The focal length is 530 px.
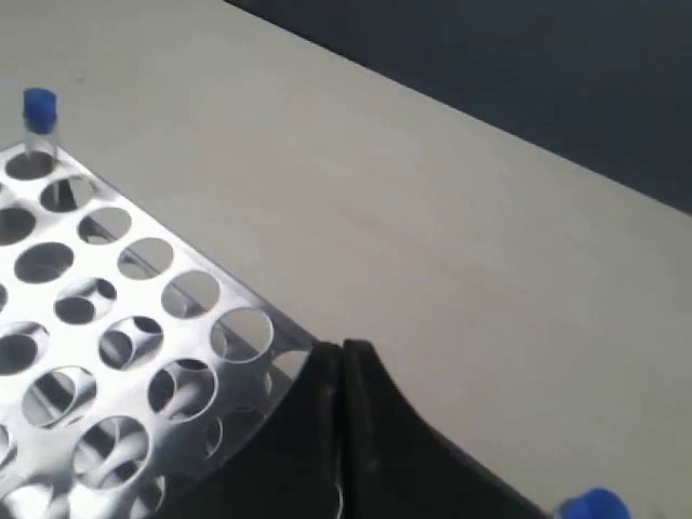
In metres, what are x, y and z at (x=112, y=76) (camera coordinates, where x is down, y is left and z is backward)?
(-0.137, 0.197, -0.458)

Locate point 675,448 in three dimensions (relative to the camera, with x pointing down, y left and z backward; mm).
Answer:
(103, -161, -261)

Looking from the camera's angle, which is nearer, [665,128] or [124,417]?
[124,417]

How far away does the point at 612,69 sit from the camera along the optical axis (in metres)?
0.41

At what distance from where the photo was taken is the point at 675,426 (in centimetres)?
26.9

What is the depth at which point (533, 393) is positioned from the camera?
277mm

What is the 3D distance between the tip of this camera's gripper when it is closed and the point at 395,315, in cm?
18.7

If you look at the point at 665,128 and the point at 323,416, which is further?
the point at 665,128

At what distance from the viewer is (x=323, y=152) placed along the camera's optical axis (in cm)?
40.6

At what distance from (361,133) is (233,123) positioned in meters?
0.10

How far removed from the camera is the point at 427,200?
37.7 cm

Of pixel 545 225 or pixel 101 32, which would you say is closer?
pixel 545 225

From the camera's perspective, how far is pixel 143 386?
0.17 m

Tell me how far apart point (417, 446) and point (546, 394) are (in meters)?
0.23

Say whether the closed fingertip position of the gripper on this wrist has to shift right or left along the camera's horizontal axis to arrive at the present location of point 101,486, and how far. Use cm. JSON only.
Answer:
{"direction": "left", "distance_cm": 6.8}

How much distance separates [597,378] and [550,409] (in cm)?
3.5

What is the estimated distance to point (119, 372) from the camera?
6.88 inches

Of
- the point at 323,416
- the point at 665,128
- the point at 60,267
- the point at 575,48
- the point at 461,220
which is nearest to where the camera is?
the point at 323,416

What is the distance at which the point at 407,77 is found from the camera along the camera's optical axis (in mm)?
551

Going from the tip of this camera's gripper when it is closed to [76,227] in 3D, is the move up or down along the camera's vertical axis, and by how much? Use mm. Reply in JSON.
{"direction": "up", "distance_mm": 36}

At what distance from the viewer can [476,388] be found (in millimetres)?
276

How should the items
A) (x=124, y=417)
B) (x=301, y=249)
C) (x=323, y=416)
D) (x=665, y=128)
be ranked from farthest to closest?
1. (x=665, y=128)
2. (x=301, y=249)
3. (x=124, y=417)
4. (x=323, y=416)

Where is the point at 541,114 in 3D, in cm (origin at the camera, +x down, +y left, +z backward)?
(-10.5, -16.9, -46.0)

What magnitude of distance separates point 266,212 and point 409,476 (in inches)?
11.70

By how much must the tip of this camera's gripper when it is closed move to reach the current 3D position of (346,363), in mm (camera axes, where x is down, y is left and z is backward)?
(-7, -1, 18)

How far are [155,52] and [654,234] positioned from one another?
0.44 metres

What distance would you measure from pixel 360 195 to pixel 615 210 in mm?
183
